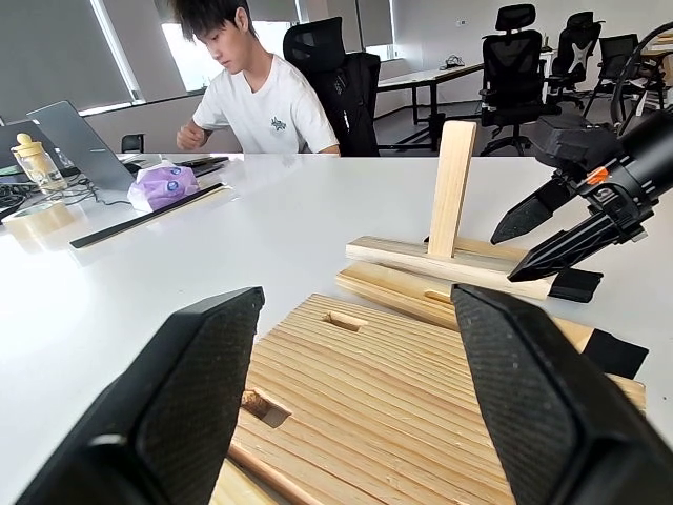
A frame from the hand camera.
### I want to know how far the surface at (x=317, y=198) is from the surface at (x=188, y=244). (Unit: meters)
0.232 m

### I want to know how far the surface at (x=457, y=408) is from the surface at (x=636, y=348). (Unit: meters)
0.128 m

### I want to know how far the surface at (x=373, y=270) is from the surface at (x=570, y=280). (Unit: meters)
0.165 m

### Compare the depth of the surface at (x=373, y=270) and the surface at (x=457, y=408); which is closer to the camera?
the surface at (x=457, y=408)

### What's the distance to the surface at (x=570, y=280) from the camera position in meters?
0.263 m

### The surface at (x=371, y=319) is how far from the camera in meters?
0.250 m

